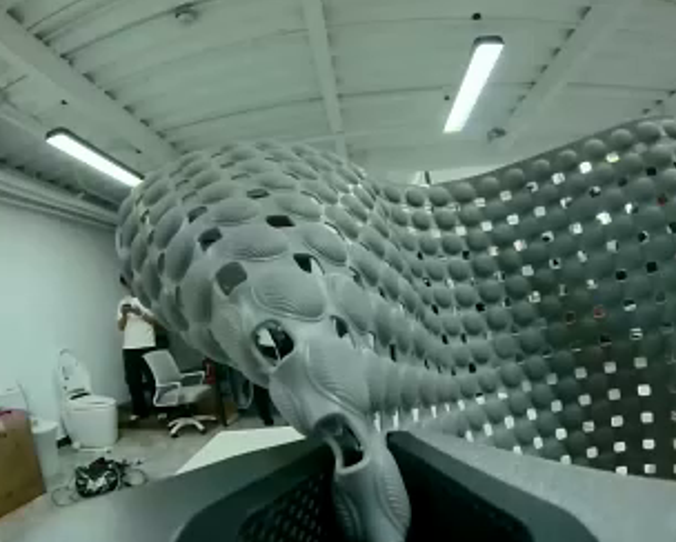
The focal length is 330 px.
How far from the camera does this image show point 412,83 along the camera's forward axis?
8.311 ft

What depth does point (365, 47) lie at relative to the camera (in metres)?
2.079

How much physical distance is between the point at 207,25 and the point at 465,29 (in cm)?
166.7

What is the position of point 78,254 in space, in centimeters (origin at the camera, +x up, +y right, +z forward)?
(20.1, -309.9, 355.6)

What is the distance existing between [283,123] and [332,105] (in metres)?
0.660

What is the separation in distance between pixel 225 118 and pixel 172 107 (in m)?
0.468

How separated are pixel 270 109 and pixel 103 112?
132.7 cm

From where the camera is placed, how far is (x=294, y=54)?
2087 mm

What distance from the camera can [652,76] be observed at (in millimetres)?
2161

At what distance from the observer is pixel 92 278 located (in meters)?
3.745

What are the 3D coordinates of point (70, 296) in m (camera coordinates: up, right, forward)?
(-0.281, -3.059, 3.350)

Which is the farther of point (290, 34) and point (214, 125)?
point (214, 125)

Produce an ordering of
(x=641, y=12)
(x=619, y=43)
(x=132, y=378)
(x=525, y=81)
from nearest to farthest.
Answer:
(x=641, y=12) → (x=619, y=43) → (x=525, y=81) → (x=132, y=378)

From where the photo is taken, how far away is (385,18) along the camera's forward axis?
1.811 meters

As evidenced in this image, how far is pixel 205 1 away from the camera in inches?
59.99

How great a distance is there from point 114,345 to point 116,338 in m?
0.098

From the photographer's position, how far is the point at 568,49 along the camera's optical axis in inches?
75.29

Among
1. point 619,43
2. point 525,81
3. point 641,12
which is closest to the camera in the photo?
point 641,12

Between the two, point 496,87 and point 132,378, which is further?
point 132,378

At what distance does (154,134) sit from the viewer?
9.127 feet

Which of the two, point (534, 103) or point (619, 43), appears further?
point (534, 103)

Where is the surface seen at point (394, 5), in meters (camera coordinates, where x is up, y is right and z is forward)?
(1.613, 0.304, 1.700)

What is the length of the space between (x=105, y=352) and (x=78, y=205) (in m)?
1.828
